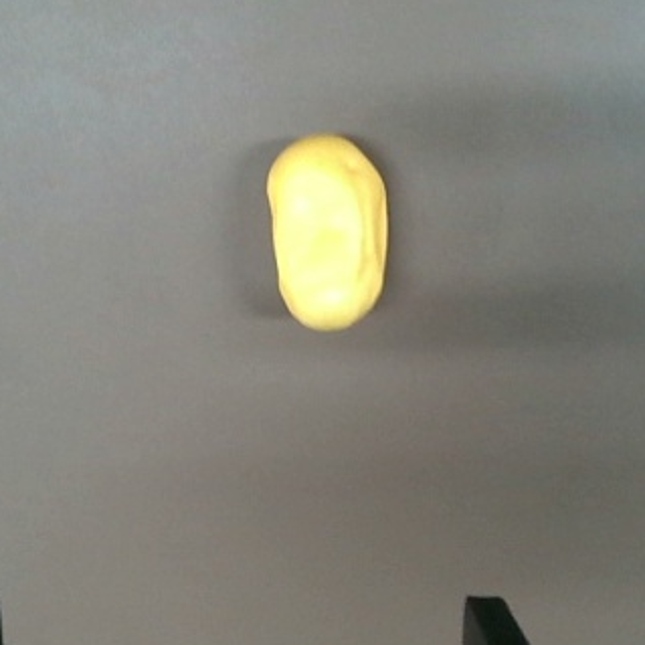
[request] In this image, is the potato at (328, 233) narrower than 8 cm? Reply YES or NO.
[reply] YES.
